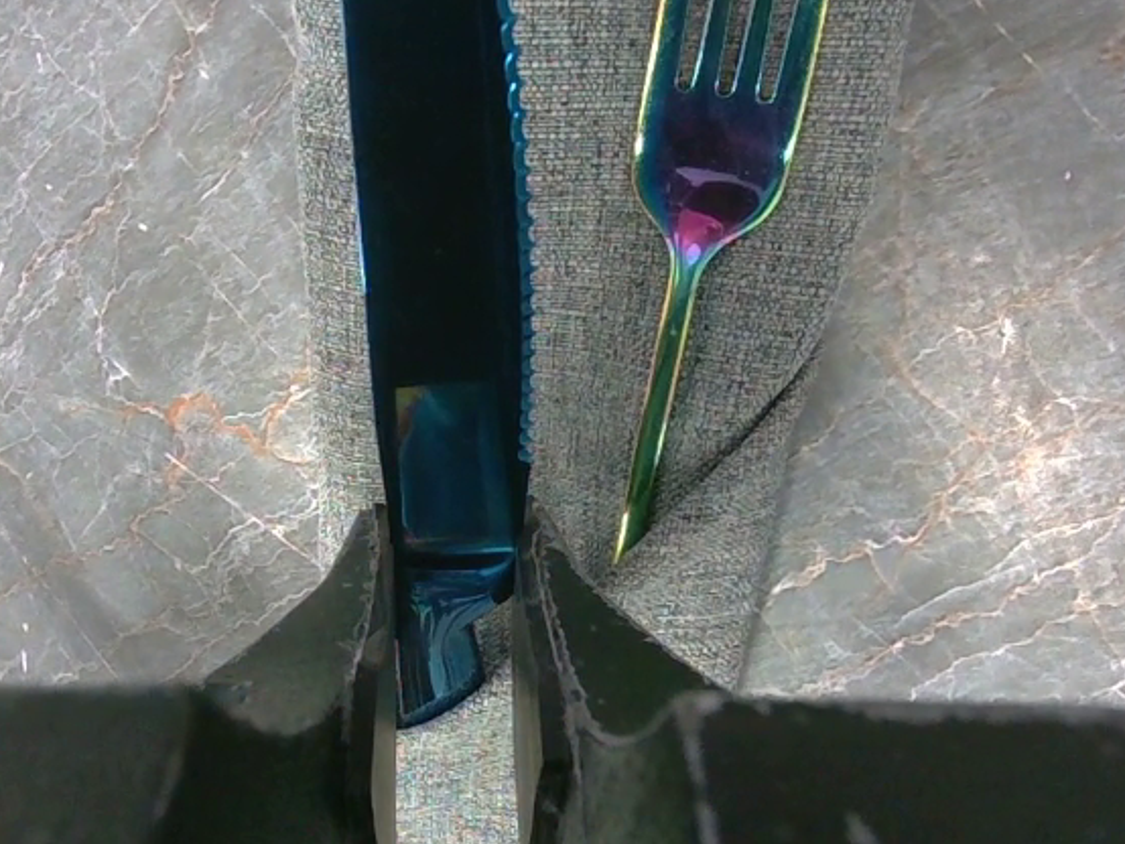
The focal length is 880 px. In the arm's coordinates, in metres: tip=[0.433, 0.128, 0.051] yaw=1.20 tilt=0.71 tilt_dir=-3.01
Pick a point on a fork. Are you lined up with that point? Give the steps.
Fork: at (719, 130)
Going straight down, the gripper lands at: (538, 458)
Error right in the image ≈ 0.035 m
Error up in the image ≈ 0.065 m
Image right, in the arm's axes = (cos(yaw), sin(yaw)) = (cos(1.20), sin(1.20)) = (0.362, 0.932)
Image up, in the arm's axes = (-sin(yaw), cos(yaw)) = (-0.932, 0.362)
Move = error right · image right + error up · image up = 0.035 · (0.362, 0.932) + 0.065 · (-0.932, 0.362) = (-0.048, 0.056) m
New position = tip + move = (0.433, 0.128) + (-0.048, 0.056) = (0.385, 0.184) m
Length of the move = √((-0.048)² + 0.056²) = 0.074 m
Lined up (within 0.02 m)? 0.074 ≥ 0.02, so no
